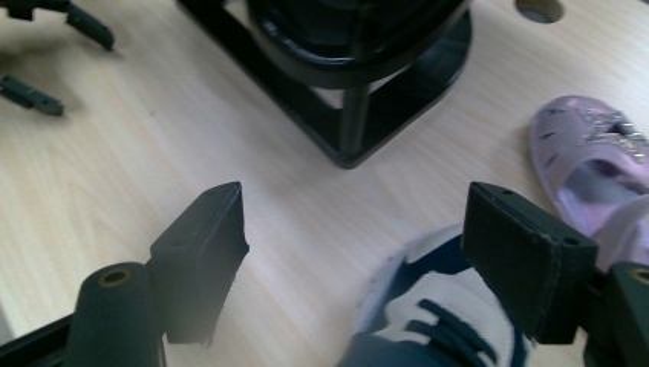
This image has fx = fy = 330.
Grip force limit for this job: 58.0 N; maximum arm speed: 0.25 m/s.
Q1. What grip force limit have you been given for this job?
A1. 58.0 N

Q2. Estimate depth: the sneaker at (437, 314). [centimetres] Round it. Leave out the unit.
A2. 16

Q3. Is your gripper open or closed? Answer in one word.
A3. Open

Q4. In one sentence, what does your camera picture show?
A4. It shows my gripper above a light wooden surface with a blue and white shoe, a purple shoe and a black object on a frame-like base.

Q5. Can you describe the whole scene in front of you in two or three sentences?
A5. I'm looking down at a light wood-grain surface with a dark blue and white shoe near the bottom and a light purple clog-style shoe on the right. A glossy black object with a black frame-like base stands at the top. My two dark gripper fingers reach in from the left and right.

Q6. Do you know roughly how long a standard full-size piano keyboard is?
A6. A standard 88-key piano keyboard is about 1.2 metres long.

